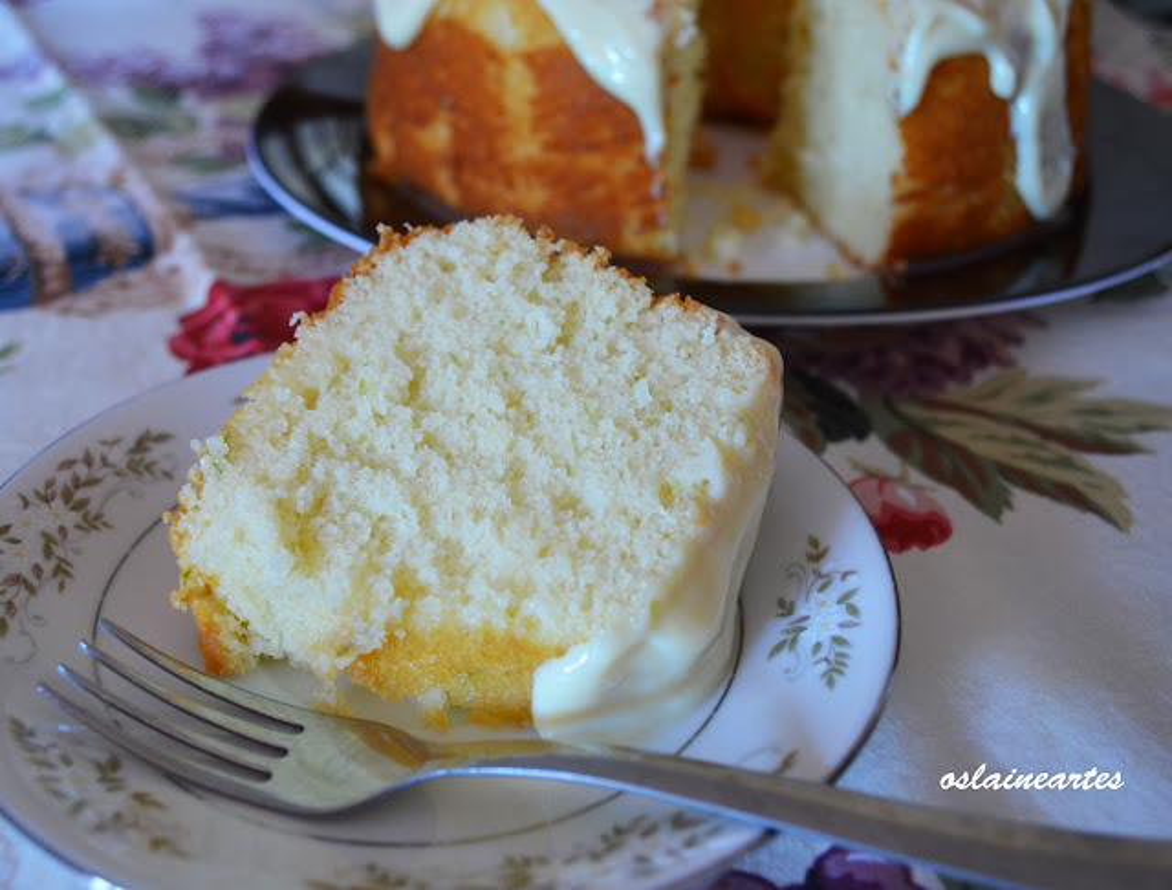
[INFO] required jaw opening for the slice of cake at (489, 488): 10.9 centimetres.
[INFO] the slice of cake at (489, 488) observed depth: 30.0 centimetres.
